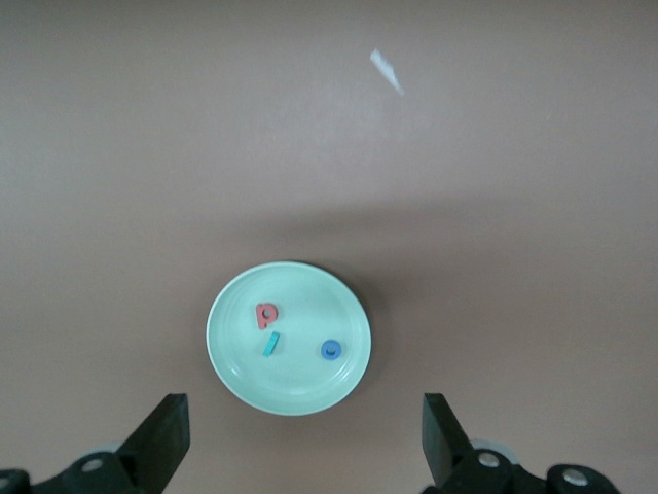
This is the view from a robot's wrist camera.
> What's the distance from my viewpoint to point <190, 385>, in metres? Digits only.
0.525
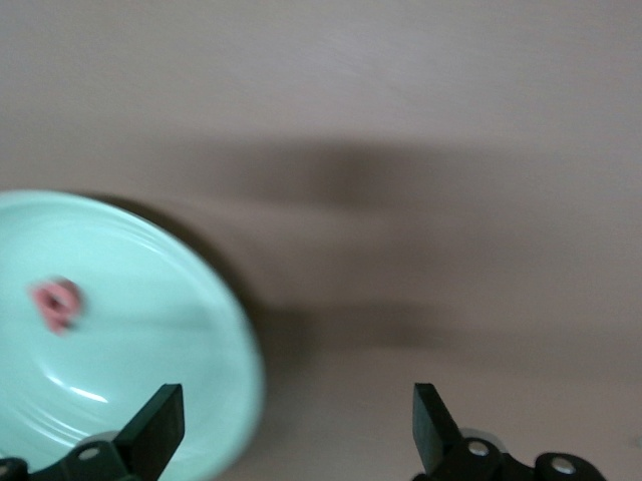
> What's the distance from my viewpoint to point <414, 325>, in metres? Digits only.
0.224
